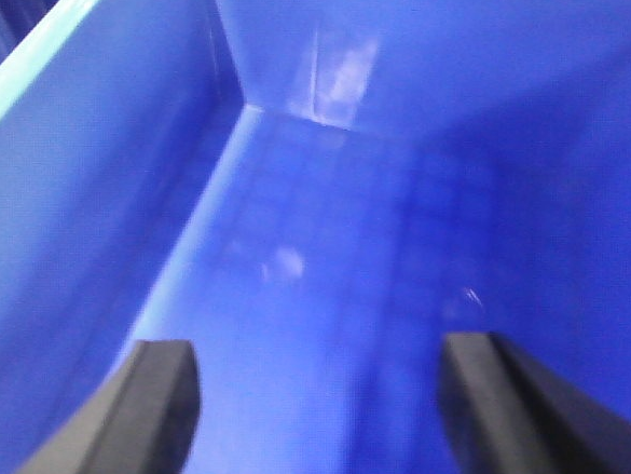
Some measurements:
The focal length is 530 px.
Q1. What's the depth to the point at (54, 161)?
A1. The camera is 27.2 cm from the point at (54, 161).

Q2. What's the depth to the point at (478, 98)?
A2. The camera is 40.7 cm from the point at (478, 98).

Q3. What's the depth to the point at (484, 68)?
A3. The camera is 38.6 cm from the point at (484, 68).

